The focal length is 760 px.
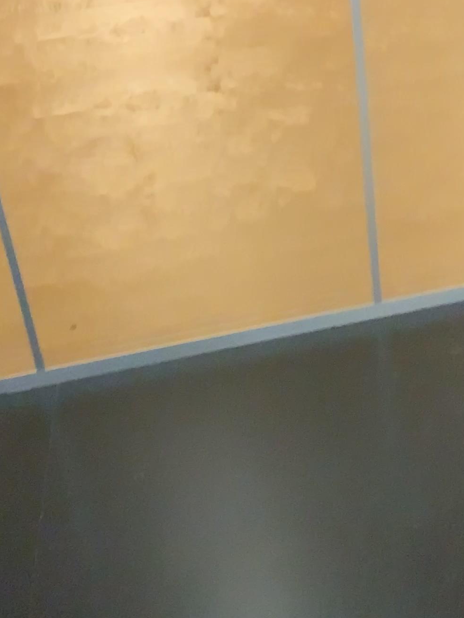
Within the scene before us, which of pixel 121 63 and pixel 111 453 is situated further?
pixel 121 63

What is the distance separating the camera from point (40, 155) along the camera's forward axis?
10.5ft

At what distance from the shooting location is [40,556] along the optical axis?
228cm

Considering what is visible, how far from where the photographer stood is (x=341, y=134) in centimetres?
338

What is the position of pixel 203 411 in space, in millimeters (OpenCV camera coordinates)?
(-113, 404, 2989)

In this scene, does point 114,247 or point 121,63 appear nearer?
point 121,63

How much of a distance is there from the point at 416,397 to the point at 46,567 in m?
1.44

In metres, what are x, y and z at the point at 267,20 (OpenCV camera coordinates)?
(0.15, -1.21, 3.16)

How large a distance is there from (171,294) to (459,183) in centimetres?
145

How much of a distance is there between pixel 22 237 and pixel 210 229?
32.5 inches

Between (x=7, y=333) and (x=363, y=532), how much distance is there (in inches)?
76.9

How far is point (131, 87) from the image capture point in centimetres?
317

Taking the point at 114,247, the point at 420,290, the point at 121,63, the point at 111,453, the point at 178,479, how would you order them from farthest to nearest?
the point at 420,290 → the point at 114,247 → the point at 121,63 → the point at 111,453 → the point at 178,479

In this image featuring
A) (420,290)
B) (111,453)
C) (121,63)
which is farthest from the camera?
(420,290)

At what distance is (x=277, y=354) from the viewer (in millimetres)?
3404

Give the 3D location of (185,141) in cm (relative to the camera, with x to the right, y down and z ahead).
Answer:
(-20, -73, 328)

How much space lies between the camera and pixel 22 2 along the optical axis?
118 inches

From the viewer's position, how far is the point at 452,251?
366 cm

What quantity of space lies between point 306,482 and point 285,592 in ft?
1.62

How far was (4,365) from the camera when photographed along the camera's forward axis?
3.47 m

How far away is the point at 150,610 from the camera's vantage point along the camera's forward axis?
2.00m

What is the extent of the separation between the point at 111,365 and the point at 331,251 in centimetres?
116
